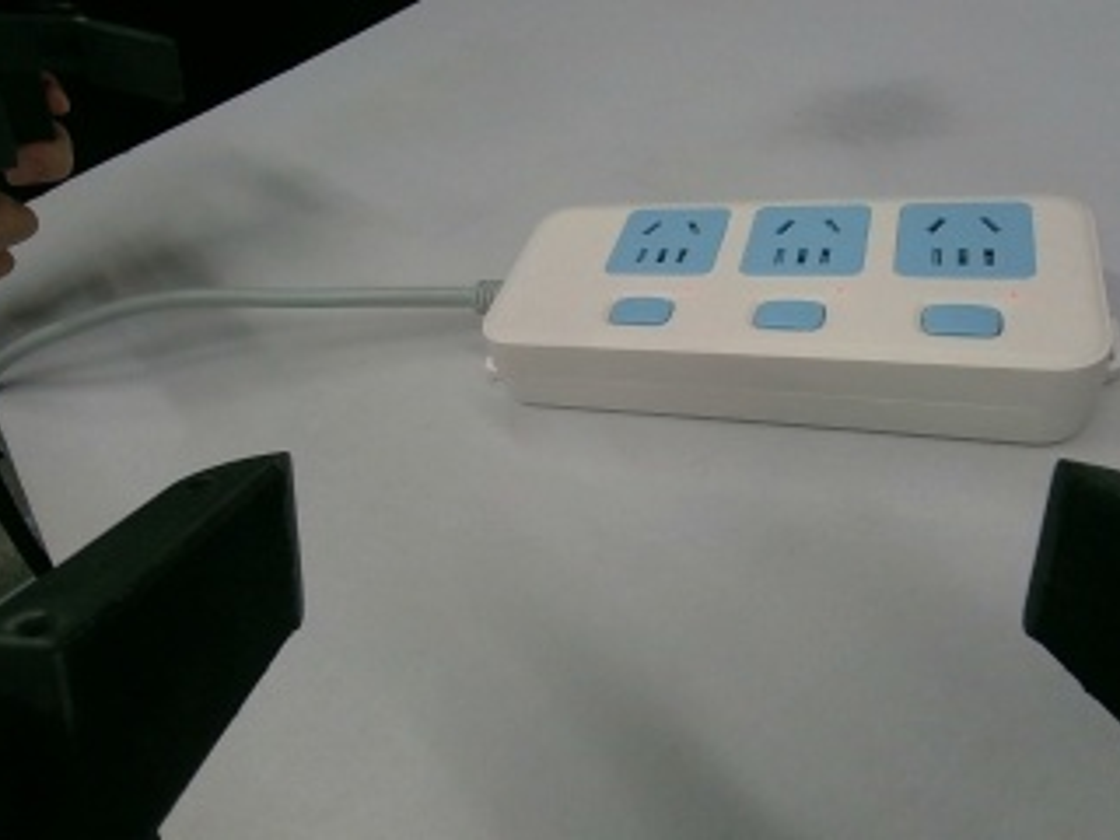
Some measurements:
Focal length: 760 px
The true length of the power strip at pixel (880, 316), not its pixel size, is one hundred sixty-four millimetres.
